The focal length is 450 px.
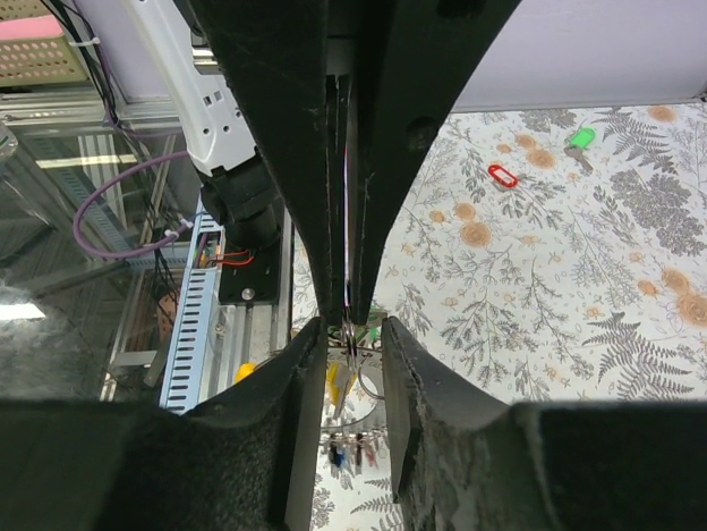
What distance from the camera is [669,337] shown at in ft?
1.58

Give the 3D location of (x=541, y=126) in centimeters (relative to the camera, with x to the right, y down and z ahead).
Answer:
(29.1, -21.5, 68.4)

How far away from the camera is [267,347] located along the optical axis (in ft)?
1.60

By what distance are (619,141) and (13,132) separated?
0.95m

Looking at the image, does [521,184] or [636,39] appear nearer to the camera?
[521,184]

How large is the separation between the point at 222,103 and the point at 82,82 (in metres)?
0.54

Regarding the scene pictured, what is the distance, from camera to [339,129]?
103 mm

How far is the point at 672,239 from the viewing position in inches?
21.93

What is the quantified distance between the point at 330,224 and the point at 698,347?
532 mm

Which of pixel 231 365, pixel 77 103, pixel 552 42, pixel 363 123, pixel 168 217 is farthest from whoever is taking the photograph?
pixel 77 103

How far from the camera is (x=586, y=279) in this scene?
1.729ft

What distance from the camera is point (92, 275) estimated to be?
1.801ft

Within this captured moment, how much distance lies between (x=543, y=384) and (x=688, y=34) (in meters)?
0.63

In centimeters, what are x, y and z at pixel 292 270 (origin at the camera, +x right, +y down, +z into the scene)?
(-7.4, 0.6, 54.8)

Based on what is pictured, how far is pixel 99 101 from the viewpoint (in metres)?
0.75

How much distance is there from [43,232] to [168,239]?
0.18 metres

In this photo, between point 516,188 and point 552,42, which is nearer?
point 516,188

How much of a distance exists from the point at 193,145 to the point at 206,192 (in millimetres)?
54

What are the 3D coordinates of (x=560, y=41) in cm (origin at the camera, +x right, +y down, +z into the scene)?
(32.4, -35.0, 68.7)

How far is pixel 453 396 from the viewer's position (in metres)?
0.08

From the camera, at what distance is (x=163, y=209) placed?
60.9 cm

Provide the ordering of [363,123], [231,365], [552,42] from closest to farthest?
[363,123] < [231,365] < [552,42]

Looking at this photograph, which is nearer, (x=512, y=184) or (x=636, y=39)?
(x=512, y=184)
